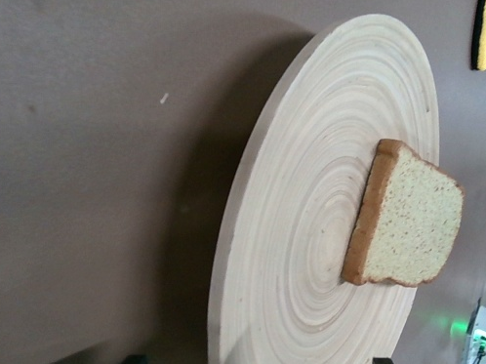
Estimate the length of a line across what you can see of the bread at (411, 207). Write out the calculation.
True size ≈ 10.6 cm
Opposite edges: (390, 282), (425, 161)
Size in the image = √((425 - 390)² + (282 - 161)²) = 126 px
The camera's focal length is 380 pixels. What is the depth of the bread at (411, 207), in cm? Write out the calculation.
Distance from the camera = focal length · true size / size in the image = 380 · 10.6 / 126 = 32.0 cm
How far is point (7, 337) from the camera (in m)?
0.125
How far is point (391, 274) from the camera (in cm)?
32.1
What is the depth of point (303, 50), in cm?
16.3
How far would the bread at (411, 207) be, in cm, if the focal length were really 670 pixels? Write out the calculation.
Distance from the camera = focal length · true size / size in the image = 670 · 10.6 / 126 = 56.4 cm
